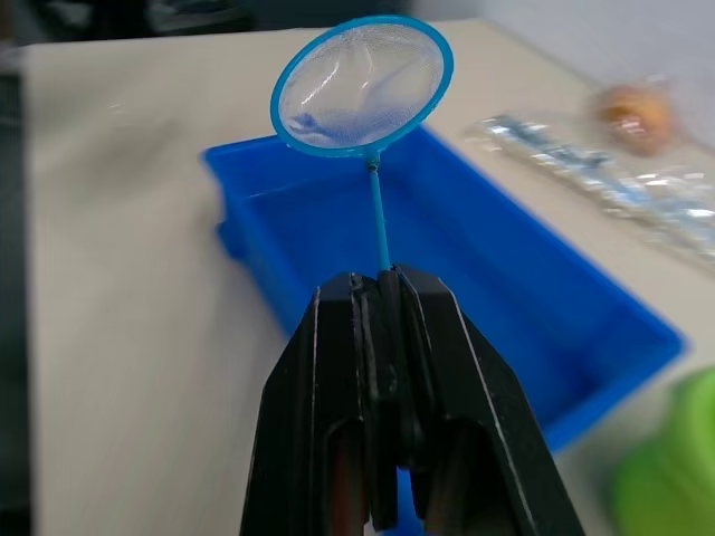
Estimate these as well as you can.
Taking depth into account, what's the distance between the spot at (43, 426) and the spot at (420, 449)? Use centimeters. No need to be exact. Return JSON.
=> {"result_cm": 26}
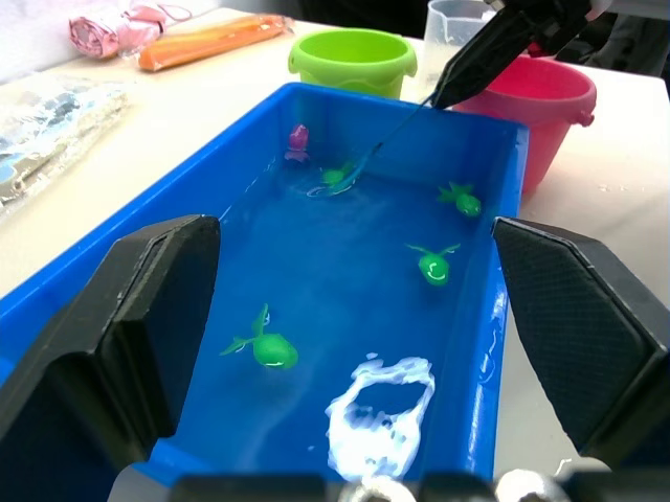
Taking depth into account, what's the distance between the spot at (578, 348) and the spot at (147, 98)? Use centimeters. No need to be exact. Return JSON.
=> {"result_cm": 57}
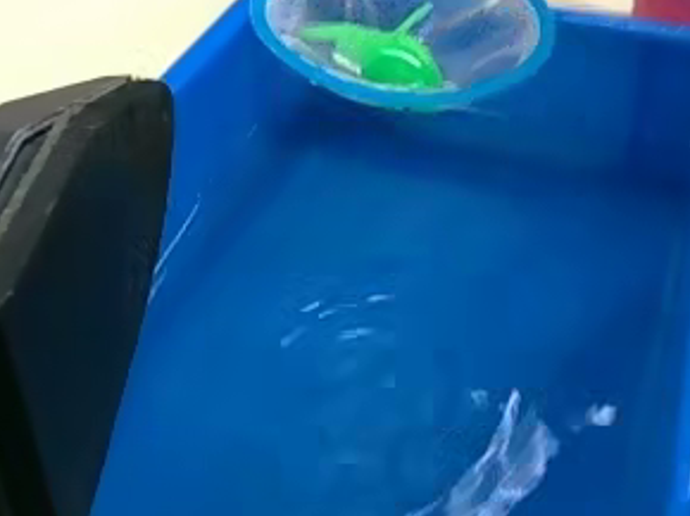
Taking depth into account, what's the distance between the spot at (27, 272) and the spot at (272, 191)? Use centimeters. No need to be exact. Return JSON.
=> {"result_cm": 31}
